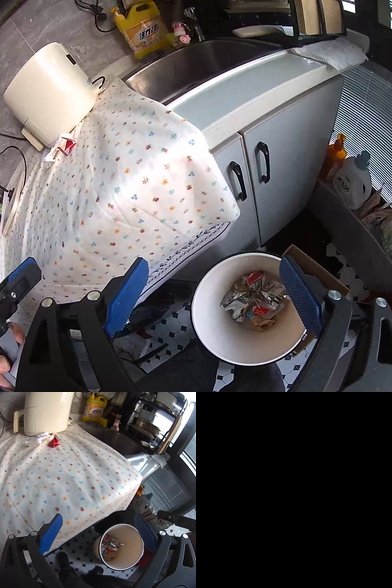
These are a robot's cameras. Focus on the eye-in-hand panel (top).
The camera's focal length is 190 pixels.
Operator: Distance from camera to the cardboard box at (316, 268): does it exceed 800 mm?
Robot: no
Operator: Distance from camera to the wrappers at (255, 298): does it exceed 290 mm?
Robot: yes
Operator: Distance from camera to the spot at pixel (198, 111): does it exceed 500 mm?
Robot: no
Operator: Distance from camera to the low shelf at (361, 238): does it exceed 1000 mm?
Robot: no
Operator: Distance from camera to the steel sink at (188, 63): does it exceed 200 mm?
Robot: yes
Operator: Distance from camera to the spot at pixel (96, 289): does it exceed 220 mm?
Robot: yes
